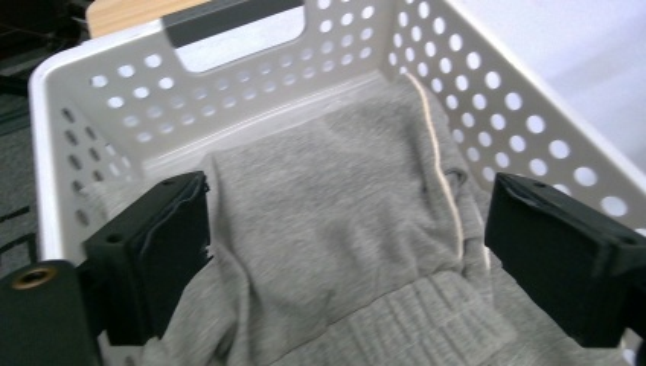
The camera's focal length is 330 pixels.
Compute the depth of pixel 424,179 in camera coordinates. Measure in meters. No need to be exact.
It's 0.17 meters away.
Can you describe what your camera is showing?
Two black gripper jaws are positioned above a grey garment with a ribbed band, lying in a white plastic basket with round holes in its sides.
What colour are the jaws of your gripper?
black
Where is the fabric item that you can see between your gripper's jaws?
in the plastic basket
